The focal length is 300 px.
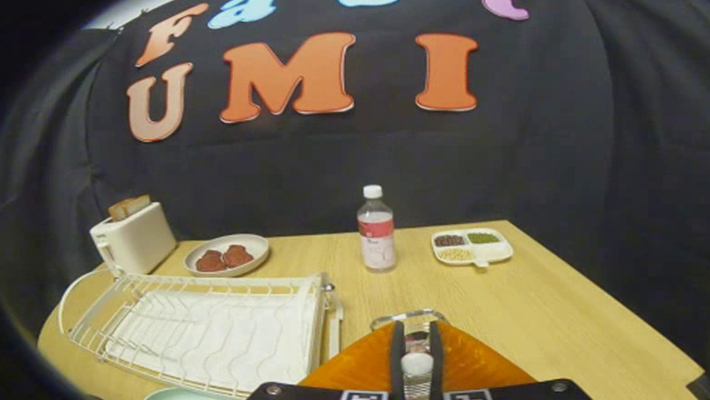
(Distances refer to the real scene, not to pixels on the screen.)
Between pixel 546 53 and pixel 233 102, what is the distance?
787mm

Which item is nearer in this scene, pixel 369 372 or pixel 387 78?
pixel 369 372

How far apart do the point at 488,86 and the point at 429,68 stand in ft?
0.49

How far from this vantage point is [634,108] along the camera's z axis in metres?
0.51

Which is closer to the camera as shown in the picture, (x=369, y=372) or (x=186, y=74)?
(x=369, y=372)

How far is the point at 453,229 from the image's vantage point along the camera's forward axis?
68.8 centimetres

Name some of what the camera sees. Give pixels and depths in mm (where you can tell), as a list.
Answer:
- white-handled spoon (416,368)
- clear plastic bottle (376,229)
- wooden bench (573,321): 311 mm
- divided white tray (471,246): 558 mm
- white wire dish rack (203,327)
- white toaster (132,236)

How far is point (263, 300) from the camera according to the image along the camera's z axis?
43.9 centimetres

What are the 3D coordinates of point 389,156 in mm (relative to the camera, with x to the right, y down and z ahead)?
(75, -114, 674)

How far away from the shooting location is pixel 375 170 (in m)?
0.69

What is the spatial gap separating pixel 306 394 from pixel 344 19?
2.436 ft

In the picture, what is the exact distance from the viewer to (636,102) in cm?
50.1

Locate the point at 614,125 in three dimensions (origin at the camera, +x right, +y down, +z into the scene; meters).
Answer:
(0.728, -0.275, 0.598)

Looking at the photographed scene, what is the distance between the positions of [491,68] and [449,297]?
1.933ft

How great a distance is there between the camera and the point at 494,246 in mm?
546

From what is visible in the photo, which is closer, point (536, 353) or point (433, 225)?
point (536, 353)

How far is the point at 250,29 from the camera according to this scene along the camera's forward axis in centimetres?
58.7

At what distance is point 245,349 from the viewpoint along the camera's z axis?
0.33 meters
